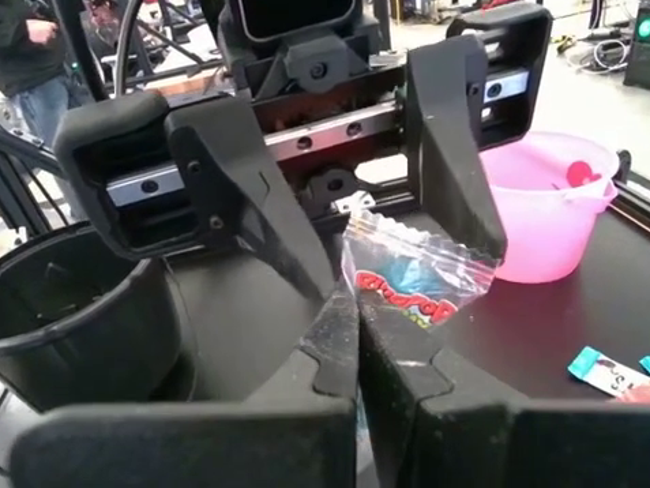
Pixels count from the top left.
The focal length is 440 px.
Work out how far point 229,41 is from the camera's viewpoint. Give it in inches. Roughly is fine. 7 inches
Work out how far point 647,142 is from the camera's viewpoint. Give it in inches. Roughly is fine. 95 inches
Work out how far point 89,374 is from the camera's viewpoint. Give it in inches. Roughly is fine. 14 inches
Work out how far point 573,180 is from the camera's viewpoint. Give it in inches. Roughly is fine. 19 inches
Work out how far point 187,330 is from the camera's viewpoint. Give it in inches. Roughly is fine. 19 inches
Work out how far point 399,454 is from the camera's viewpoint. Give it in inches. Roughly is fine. 3 inches
